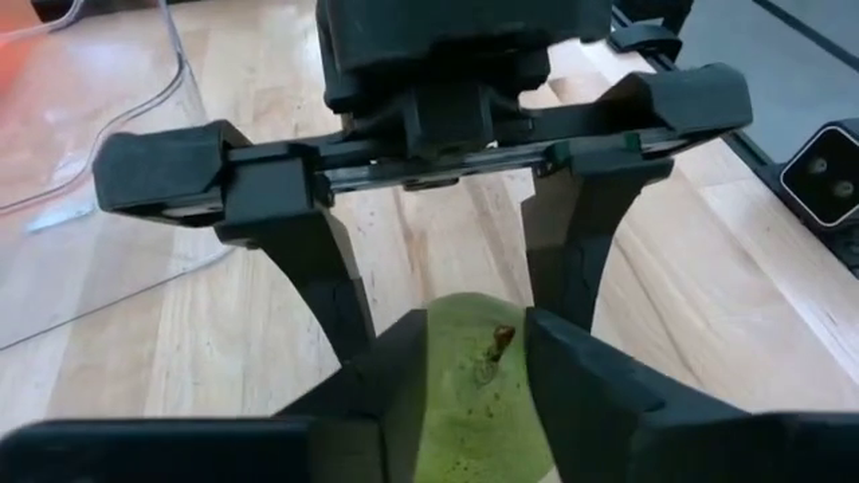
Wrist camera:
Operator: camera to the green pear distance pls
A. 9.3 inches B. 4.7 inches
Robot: B
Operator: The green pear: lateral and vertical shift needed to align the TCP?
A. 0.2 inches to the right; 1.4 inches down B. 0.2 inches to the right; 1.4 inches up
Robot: A
